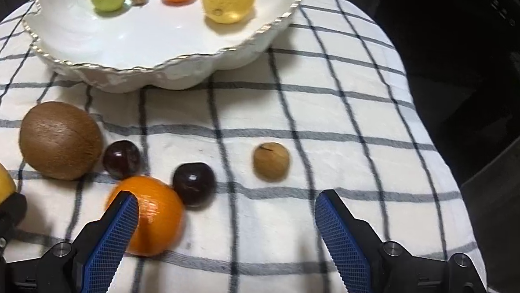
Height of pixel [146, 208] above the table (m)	0.033
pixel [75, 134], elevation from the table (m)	0.038
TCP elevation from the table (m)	0.048
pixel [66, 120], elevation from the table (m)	0.042
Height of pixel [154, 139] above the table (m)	0.000
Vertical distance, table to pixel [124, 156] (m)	0.020
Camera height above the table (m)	0.173
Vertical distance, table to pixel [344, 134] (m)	0.000
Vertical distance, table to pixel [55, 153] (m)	0.038
